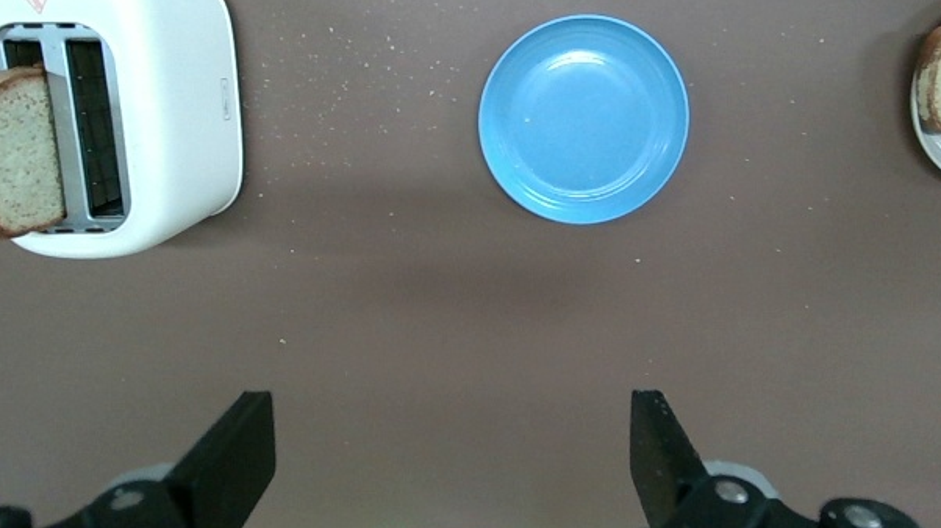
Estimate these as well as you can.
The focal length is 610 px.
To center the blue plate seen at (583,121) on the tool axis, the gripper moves 4 in to the right and 3 in up.
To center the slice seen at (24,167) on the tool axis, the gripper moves 12 in to the left and 2 in up.
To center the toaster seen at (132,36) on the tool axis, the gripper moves 9 in to the left and 5 in up.
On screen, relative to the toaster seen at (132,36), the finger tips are lower.
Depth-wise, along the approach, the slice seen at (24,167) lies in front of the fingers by 9 in.
